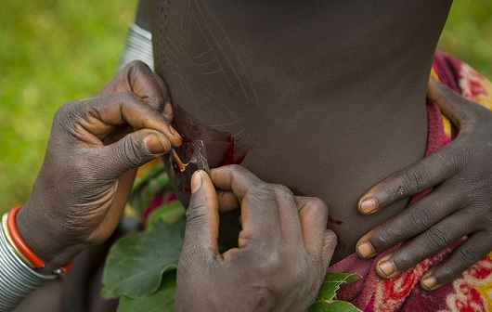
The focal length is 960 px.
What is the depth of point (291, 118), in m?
0.592
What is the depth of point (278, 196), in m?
0.578
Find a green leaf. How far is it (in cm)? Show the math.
Position in the image: (142, 261)
Opposite edges: (102, 295), (184, 224)
Apparent size = √((184 − 102)² + (295 − 224)²) = 108 px
Physical size ≈ 8.0 cm
Distance = focal length × physical size ÷ apparent size = 960 × 8.0 ÷ 108 = 71.1 cm
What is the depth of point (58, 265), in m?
0.692
